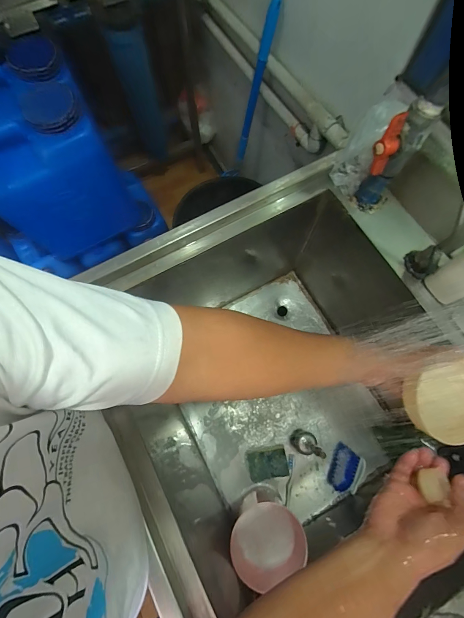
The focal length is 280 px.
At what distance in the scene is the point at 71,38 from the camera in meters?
0.791

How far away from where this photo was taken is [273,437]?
781mm

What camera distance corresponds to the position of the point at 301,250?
82.1 centimetres

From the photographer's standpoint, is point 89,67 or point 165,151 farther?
point 165,151

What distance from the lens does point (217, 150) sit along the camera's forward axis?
1.482 metres

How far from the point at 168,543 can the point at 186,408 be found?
41.3cm

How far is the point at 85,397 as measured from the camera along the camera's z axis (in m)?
0.198

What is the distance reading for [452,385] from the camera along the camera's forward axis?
0.397 meters

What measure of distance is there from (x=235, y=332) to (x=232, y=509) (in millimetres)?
666

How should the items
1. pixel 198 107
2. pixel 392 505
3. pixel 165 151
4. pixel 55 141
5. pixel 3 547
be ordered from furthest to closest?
pixel 165 151 → pixel 198 107 → pixel 55 141 → pixel 392 505 → pixel 3 547

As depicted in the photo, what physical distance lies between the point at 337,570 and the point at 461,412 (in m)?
0.261

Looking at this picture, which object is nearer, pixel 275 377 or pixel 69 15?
pixel 275 377

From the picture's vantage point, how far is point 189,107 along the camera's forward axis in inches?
52.89

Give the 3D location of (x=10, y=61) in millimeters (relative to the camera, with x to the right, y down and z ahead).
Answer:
(-524, -586, 672)

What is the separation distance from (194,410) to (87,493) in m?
0.527

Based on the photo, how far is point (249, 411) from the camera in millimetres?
801

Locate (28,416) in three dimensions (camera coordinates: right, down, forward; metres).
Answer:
(-0.135, 0.071, 0.188)

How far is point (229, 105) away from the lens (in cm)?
133.1

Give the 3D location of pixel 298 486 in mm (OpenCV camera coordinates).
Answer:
(173, 464, 742)

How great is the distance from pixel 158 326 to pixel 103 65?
1141 millimetres

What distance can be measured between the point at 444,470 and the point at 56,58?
106.3 cm

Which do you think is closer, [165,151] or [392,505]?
[392,505]

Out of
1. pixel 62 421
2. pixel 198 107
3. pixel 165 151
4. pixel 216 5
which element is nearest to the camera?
pixel 62 421
